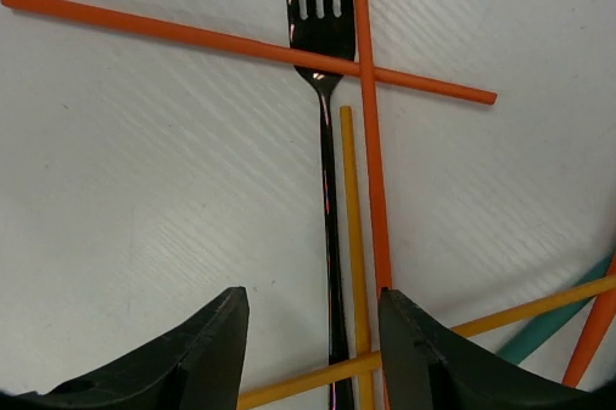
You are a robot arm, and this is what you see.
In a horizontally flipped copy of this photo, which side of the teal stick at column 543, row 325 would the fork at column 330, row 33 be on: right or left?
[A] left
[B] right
[B]
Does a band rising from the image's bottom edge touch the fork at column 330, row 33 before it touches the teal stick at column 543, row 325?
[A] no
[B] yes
[A]
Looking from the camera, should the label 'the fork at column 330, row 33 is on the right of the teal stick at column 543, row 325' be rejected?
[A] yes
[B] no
[A]
